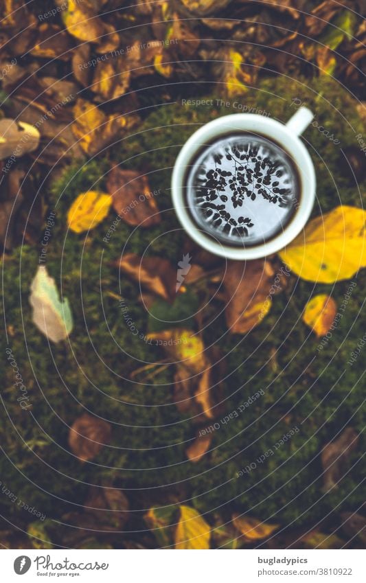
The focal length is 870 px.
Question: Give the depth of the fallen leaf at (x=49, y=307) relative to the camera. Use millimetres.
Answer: 571 millimetres

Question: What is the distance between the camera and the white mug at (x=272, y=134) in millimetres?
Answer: 557 millimetres

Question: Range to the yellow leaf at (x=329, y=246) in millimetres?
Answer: 564 millimetres

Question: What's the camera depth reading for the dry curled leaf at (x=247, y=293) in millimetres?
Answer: 565 millimetres

